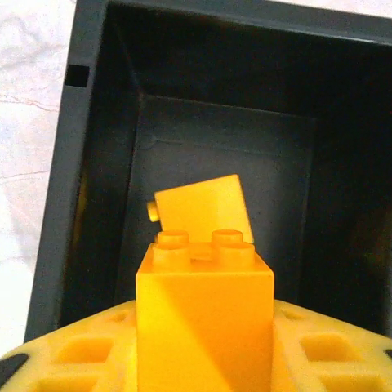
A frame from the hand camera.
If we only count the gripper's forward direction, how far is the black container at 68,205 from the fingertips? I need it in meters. about 0.019 meters
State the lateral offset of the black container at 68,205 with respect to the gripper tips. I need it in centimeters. left 4.1 centimeters
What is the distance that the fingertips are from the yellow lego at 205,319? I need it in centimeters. about 1.9 centimeters
